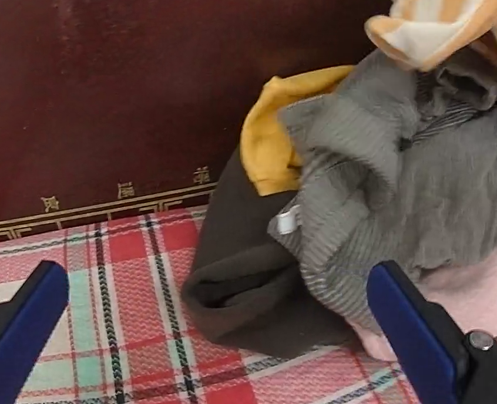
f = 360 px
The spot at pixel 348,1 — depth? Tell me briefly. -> Around 26.3 cm.
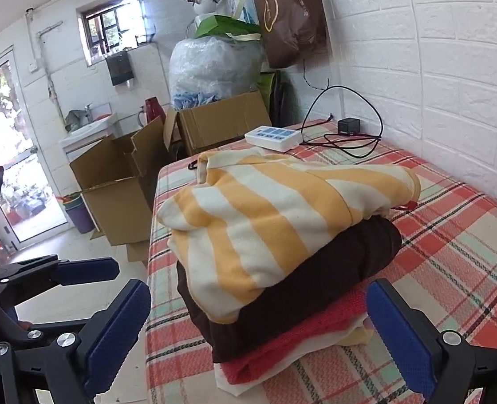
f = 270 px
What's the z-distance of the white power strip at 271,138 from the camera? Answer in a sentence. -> It's 75.4 cm away.
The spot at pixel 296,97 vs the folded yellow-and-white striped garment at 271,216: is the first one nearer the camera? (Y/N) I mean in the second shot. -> N.
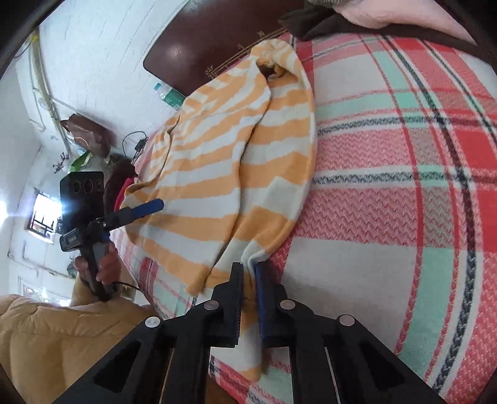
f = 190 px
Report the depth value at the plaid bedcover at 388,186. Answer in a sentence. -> It's roughly 9.4 cm from the lens.
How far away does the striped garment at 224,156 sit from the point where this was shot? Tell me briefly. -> About 21.6 cm from the camera.
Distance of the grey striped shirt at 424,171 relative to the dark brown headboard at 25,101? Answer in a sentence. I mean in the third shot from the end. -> My estimate is 29.1 cm.
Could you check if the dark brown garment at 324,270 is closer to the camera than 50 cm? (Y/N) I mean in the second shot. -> Y.
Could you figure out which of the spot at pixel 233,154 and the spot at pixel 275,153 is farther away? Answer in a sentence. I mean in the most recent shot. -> The spot at pixel 233,154 is farther.
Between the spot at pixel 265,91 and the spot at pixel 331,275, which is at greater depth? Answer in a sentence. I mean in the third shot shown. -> The spot at pixel 265,91 is deeper.
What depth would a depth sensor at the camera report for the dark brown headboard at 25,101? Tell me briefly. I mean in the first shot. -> Looks like 21.9 cm.
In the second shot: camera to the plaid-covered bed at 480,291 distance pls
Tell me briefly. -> Depth: 21.5 cm.
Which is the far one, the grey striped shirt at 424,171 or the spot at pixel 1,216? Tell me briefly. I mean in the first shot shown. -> Looks like the spot at pixel 1,216.
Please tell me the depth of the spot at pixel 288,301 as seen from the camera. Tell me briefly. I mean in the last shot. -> Close to 8.2 cm.
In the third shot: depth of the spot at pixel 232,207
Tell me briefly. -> 17.0 cm.
